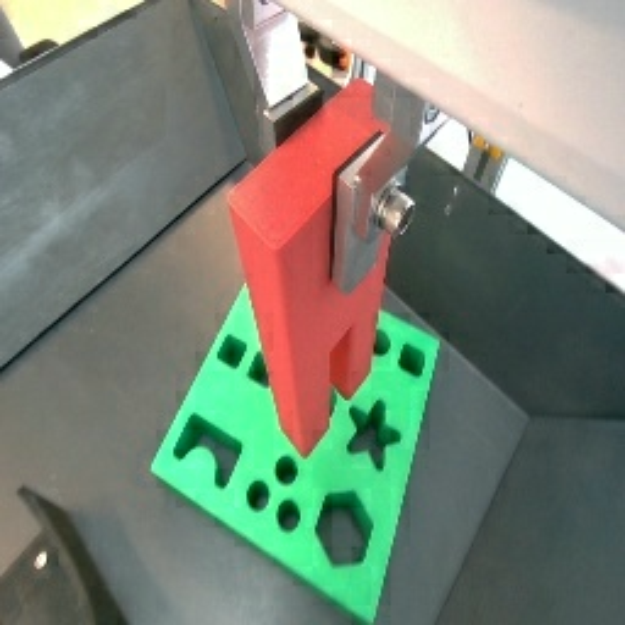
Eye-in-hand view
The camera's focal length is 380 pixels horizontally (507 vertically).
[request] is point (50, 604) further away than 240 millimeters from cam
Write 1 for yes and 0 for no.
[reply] 1
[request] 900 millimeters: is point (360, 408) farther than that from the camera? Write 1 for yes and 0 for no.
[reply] 0
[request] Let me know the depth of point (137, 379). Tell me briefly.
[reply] That's 460 millimeters.
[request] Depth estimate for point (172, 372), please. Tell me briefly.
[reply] 465 millimeters or so.
